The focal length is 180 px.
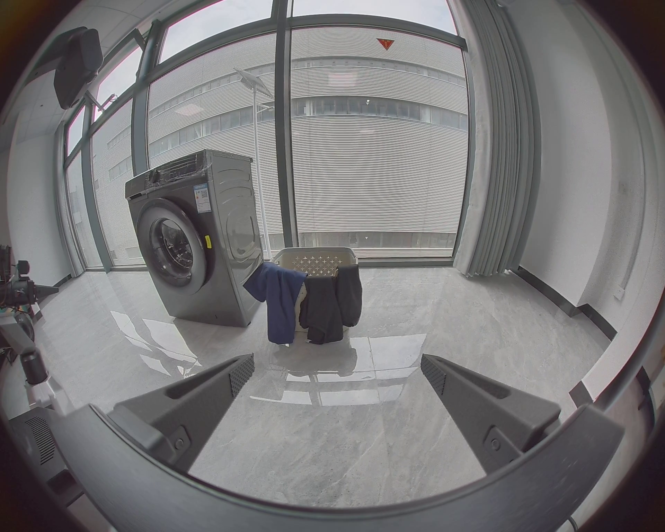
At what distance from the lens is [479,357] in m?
0.62

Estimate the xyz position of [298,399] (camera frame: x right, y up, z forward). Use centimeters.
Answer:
(-12.0, -47.1, 53.8)

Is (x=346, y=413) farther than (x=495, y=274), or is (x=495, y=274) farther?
(x=495, y=274)

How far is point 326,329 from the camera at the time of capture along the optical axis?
725mm

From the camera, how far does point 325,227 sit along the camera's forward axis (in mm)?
1419

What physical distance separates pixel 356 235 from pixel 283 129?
37.03 inches

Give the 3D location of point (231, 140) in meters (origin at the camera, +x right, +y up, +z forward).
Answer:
(-0.769, 0.950, 1.079)

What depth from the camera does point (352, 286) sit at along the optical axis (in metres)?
0.68

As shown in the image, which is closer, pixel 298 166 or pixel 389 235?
pixel 298 166

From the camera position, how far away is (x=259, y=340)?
78.4 centimetres

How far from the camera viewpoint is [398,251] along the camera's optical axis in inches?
59.44

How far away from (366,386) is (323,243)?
3.655 ft

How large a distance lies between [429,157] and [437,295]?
1036 mm

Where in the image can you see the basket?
(314, 263)

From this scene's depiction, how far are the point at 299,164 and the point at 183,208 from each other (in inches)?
35.09

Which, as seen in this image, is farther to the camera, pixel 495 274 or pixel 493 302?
pixel 495 274

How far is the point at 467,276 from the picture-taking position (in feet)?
4.20

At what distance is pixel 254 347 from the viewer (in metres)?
0.75
